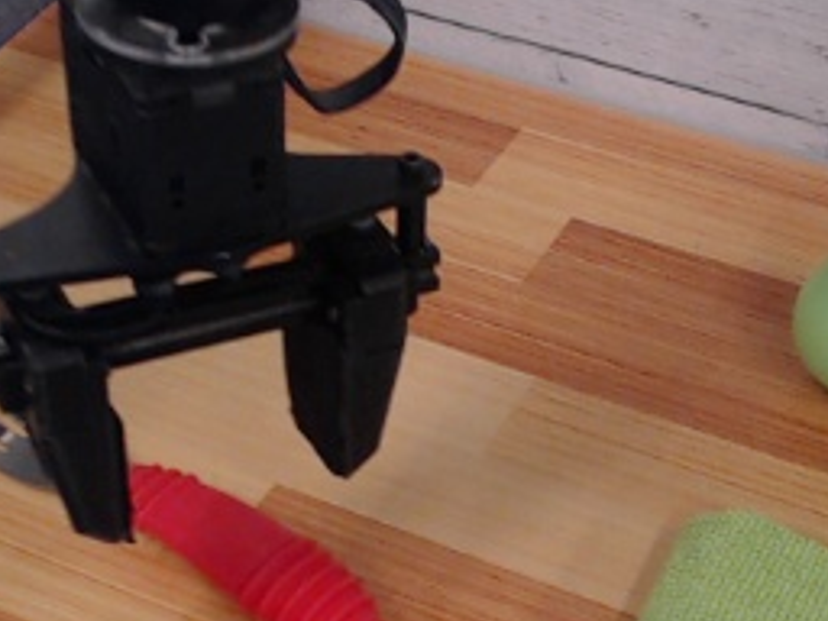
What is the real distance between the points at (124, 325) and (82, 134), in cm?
4.0
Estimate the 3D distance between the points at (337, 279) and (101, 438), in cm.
5.7
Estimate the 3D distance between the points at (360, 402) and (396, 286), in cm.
2.9
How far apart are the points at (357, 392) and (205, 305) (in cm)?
3.9
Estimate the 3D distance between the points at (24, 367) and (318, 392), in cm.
7.4
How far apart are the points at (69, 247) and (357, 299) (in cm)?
5.8
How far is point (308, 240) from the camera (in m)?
0.411
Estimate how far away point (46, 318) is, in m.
0.373
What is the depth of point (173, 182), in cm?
36.2
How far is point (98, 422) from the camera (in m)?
0.382
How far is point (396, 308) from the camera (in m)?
0.403
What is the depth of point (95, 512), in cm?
39.7
